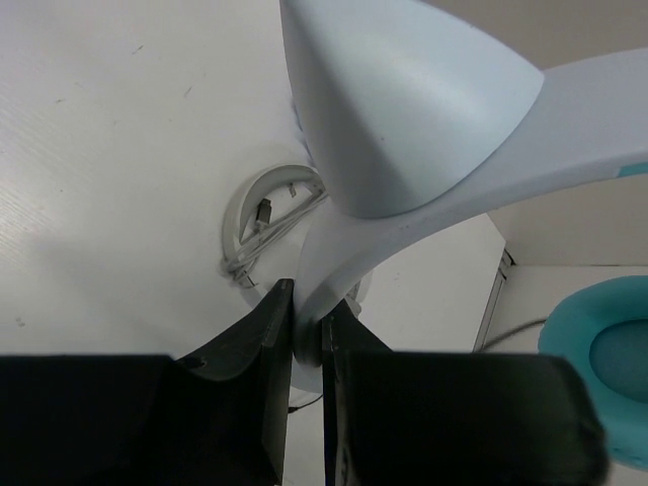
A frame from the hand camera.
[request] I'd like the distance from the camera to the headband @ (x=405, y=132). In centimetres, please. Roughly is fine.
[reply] 8 centimetres
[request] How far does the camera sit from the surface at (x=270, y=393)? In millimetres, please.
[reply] 85 millimetres
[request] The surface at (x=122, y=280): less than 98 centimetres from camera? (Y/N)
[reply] Y
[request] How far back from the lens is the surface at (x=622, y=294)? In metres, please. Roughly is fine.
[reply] 0.18 metres
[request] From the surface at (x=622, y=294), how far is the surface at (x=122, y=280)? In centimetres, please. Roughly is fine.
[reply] 42 centimetres
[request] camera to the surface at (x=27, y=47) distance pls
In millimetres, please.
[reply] 366 millimetres
